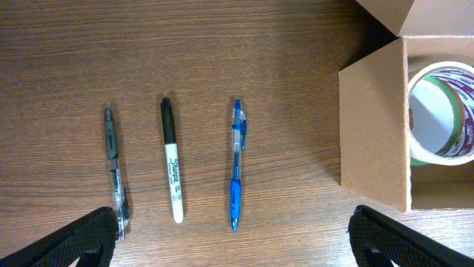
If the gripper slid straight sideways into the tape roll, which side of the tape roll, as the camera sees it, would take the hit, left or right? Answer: left
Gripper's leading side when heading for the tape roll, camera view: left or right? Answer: right
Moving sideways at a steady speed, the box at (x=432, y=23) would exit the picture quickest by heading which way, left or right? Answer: right
